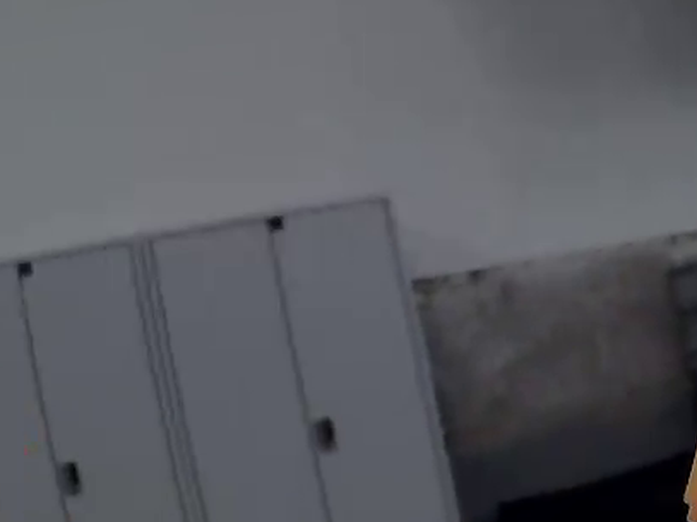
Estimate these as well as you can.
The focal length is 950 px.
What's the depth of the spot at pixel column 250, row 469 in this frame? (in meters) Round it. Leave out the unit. 3.6
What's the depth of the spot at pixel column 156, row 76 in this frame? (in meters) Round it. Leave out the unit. 4.2
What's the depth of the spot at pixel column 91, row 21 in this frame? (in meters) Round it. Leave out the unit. 4.2
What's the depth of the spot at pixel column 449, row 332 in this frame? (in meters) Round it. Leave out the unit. 4.3
